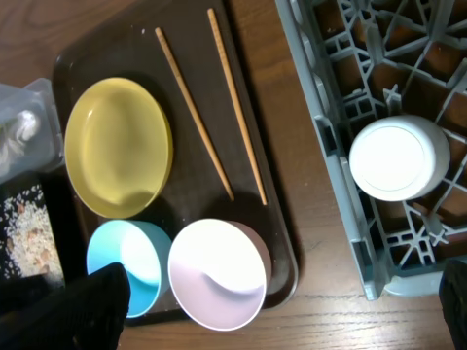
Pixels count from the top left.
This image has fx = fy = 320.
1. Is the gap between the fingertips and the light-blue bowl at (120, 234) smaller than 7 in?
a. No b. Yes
a
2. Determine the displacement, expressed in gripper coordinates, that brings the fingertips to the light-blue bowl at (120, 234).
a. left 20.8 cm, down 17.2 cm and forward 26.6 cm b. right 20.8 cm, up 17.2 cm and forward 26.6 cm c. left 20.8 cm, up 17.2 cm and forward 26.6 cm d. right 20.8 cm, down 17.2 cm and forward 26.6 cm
a
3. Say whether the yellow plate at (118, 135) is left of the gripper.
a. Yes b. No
a
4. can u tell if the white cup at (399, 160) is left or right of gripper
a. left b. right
b
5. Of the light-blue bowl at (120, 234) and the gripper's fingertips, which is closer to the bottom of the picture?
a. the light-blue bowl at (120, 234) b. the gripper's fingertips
b
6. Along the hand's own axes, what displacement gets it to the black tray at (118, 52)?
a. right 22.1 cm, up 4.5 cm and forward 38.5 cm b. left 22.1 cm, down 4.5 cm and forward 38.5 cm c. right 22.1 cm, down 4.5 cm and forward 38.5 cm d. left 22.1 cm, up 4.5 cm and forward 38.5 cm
d
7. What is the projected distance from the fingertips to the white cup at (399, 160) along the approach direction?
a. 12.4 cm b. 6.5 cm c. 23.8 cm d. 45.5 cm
a
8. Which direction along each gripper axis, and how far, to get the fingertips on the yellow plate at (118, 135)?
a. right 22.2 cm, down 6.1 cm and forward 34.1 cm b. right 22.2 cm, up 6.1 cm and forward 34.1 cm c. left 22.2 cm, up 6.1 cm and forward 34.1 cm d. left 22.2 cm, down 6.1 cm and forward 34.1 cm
d
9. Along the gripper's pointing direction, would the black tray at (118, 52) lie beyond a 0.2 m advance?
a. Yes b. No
a
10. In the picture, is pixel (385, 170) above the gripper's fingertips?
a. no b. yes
b
